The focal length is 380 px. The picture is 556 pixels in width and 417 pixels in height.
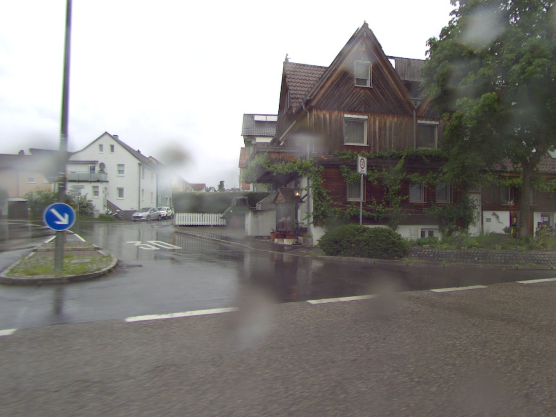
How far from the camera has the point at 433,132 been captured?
18.5 meters

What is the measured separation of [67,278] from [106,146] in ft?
140

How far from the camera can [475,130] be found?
12982 millimetres

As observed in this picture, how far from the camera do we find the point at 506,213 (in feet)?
62.5

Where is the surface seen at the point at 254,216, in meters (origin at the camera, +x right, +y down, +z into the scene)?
(-1.18, 0.39, 19.09)

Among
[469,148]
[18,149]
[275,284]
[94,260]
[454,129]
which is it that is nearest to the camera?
[94,260]

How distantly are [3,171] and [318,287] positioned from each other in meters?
63.2

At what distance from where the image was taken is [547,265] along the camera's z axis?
11.1m

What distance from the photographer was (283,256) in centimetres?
1703

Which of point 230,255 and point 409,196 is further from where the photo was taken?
point 230,255

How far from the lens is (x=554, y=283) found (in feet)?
28.1

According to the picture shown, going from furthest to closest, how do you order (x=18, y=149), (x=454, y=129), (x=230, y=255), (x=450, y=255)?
(x=18, y=149) → (x=230, y=255) → (x=454, y=129) → (x=450, y=255)

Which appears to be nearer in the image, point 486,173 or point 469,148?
point 469,148

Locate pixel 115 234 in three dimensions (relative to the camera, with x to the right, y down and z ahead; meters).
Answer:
(-19.66, 3.08, 46.71)

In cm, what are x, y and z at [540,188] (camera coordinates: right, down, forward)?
(1303, -98, 1834)

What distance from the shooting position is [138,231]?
47.6m

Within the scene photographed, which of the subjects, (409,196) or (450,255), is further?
(409,196)

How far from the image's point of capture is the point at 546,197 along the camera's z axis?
1962 cm

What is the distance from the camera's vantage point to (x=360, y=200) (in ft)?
57.0

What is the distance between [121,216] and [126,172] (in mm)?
5163

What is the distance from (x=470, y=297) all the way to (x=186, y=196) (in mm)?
23559

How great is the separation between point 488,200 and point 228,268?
18.0 metres

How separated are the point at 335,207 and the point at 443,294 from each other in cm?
992
